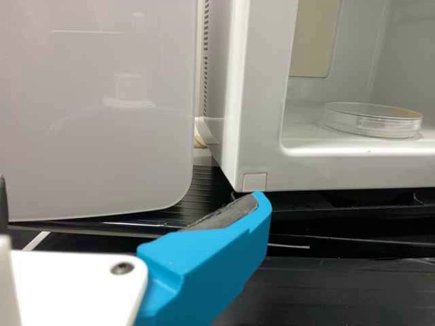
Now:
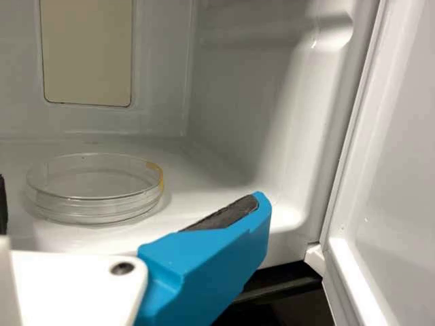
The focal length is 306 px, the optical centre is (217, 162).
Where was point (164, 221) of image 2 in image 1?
[421, 143]
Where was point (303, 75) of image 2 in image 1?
out of view
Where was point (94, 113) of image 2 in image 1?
[300, 83]
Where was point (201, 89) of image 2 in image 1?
[390, 59]
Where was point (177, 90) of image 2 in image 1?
[365, 62]
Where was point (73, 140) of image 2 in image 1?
[285, 105]
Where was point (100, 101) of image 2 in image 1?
[305, 73]
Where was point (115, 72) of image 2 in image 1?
[320, 49]
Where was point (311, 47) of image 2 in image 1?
out of view
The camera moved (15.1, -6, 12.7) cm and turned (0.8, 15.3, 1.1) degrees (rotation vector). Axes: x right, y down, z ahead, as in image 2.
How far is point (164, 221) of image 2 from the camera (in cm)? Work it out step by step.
In image 1: (421, 143)
Lens distortion: small
With the camera's turn undone = (421, 143) rotated by (-0.8, -15.3, -1.1) degrees = (318, 147)
Shift in x = 318 - 164 = 154 px
Pixels from centre = 318 - 217 = 101 px
Depth = (focal length * move right - pixels from centre * move ahead) / shift = (306 * 15.1 - 101 * 12.7) / 154 = (4620.6 - 1282.7) / 154 = 3337.9 / 154 = 21.7 cm
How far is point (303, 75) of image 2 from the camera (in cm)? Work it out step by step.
In image 1: out of view, so can't triangulate
Depth by eye ≈ 24.3 cm
